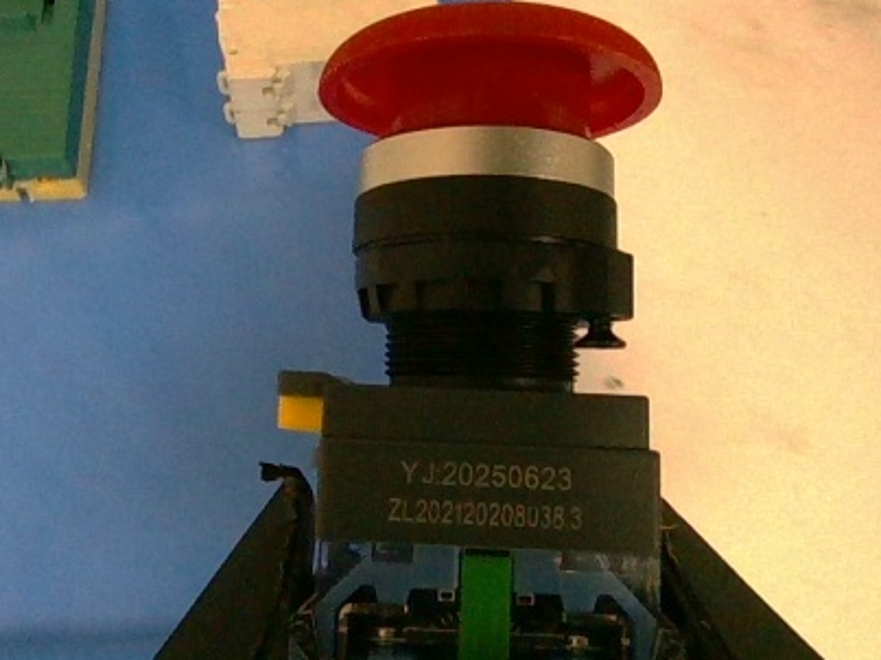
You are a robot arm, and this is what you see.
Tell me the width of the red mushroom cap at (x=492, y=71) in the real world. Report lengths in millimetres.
12 millimetres
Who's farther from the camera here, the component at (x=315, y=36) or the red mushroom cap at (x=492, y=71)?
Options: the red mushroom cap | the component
the component
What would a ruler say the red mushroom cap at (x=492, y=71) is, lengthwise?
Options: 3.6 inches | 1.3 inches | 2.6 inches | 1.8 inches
1.3 inches
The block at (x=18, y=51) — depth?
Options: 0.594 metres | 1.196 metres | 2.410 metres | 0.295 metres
0.295 metres
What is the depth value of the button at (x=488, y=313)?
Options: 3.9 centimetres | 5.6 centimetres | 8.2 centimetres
8.2 centimetres
